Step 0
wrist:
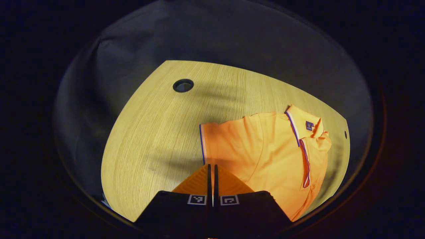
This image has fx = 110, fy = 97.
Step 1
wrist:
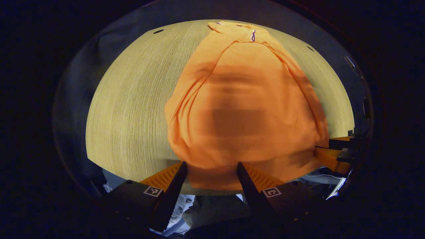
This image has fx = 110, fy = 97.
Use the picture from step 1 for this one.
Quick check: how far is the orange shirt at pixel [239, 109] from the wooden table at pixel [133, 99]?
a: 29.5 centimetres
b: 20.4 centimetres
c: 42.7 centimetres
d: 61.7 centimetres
b: 20.4 centimetres
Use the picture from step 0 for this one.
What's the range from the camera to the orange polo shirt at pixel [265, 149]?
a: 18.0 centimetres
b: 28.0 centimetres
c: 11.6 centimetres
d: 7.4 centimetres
a: 18.0 centimetres
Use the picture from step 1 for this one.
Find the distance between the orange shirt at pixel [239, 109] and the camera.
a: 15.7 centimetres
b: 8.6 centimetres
a: 15.7 centimetres
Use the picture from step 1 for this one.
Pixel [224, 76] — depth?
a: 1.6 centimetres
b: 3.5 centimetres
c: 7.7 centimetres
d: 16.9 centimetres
d: 16.9 centimetres
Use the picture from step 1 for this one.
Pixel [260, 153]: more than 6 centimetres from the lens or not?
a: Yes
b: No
a: Yes
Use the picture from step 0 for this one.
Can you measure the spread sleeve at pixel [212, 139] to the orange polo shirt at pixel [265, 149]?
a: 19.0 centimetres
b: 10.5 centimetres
b: 10.5 centimetres
